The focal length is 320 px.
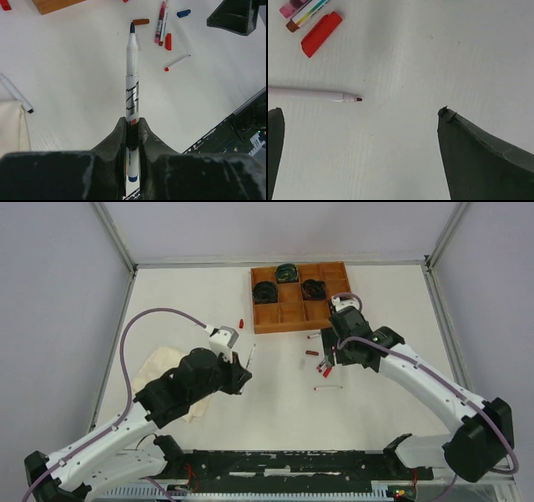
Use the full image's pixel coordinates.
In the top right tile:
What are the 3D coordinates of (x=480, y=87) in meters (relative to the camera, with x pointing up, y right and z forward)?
(0.012, 0.071, 0.302)

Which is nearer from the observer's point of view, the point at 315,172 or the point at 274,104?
the point at 274,104

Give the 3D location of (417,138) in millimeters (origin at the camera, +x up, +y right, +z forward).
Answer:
(-35, 14, 308)

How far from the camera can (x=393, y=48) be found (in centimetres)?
27.4

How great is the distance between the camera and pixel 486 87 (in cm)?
30.4

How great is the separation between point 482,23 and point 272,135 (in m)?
0.214

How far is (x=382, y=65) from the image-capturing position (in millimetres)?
278

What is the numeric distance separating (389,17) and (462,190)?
0.180 metres

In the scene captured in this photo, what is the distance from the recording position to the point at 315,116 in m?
0.281

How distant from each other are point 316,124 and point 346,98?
0.122 feet

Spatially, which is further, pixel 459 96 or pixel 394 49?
pixel 459 96

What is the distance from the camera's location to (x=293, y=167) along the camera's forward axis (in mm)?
294

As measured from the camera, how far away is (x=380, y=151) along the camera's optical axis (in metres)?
0.305

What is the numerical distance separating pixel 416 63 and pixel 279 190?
0.574 ft

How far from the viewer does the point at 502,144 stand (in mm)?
106

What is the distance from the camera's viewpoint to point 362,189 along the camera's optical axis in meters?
0.316

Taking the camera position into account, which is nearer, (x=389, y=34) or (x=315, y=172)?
(x=389, y=34)
